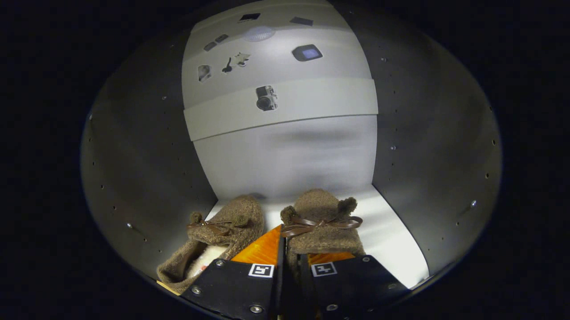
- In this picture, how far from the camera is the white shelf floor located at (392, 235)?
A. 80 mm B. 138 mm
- B
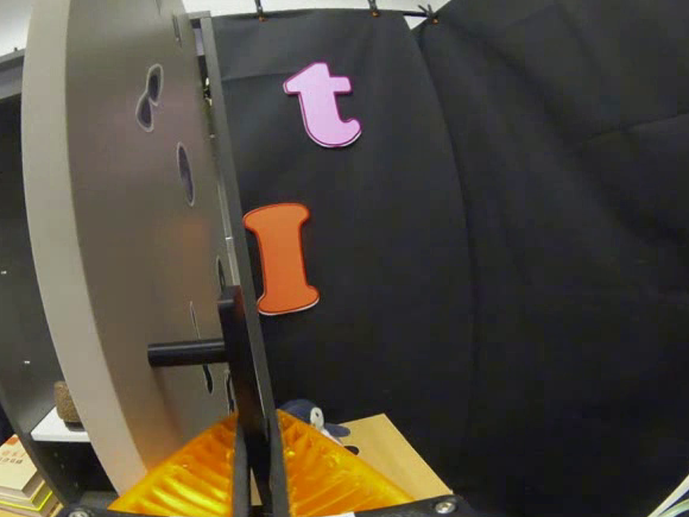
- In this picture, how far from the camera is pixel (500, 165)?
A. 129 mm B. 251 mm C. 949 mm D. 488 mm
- C
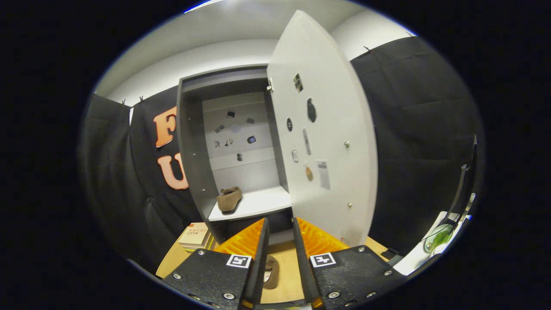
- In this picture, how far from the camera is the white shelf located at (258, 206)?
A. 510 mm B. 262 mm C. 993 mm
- A
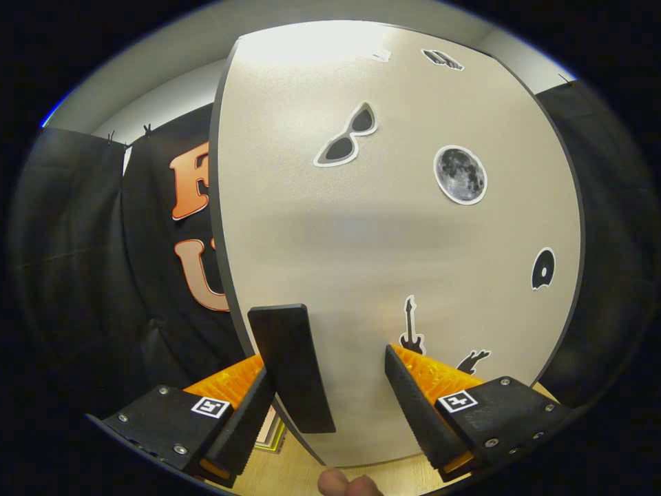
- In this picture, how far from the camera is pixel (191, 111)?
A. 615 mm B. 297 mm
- A
